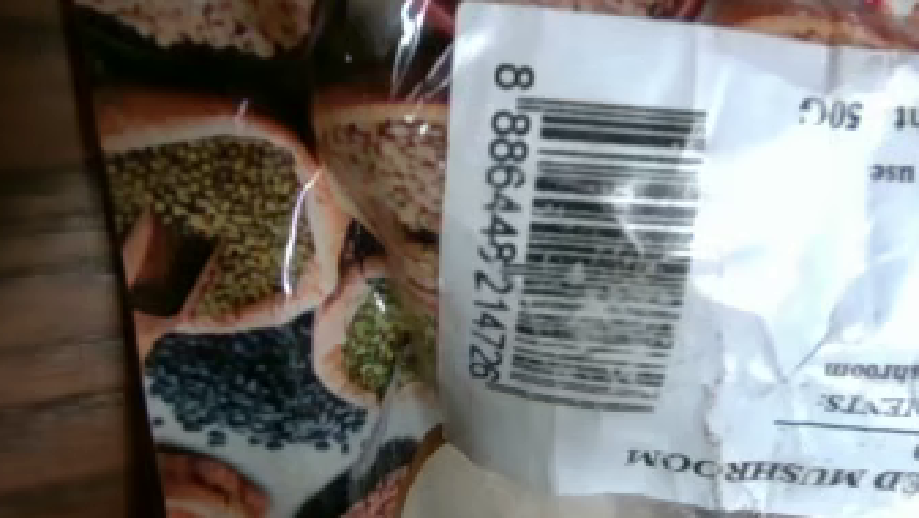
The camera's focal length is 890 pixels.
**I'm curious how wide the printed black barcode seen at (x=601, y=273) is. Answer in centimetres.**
1.6cm.

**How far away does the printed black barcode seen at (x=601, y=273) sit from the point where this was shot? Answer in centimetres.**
8.5cm.

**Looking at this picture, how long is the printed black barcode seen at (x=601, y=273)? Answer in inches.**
1.2in.

